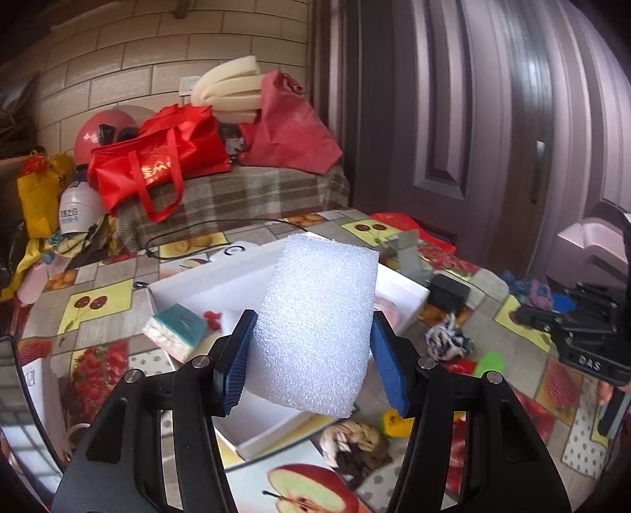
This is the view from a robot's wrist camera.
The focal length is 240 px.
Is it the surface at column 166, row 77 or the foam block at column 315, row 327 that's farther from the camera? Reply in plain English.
It would be the surface at column 166, row 77.
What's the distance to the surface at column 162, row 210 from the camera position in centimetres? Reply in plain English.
I'd estimate 52.7 cm.
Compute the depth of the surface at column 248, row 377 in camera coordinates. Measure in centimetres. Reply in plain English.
About 9.0 cm from the camera.
